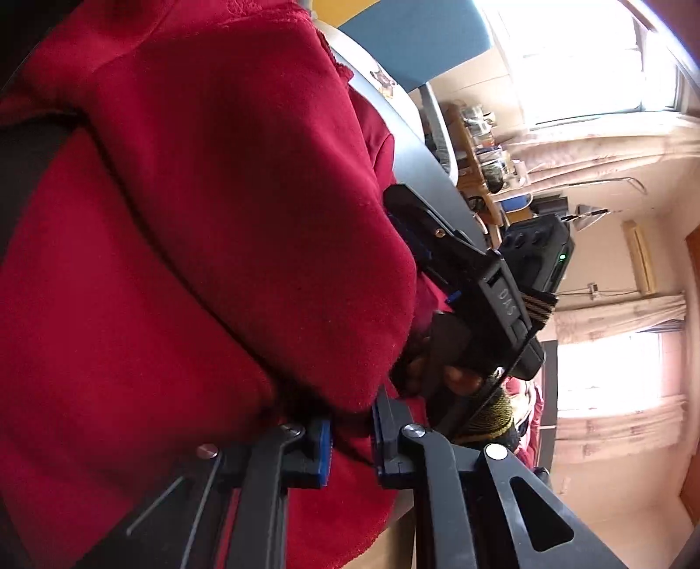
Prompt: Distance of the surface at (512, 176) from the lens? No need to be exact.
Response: 128 cm

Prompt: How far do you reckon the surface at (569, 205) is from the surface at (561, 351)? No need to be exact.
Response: 167 cm

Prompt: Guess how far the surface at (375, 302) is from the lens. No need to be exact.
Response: 9 cm

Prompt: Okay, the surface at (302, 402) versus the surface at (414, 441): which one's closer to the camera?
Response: the surface at (414, 441)

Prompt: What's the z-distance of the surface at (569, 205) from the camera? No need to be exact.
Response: 128 cm

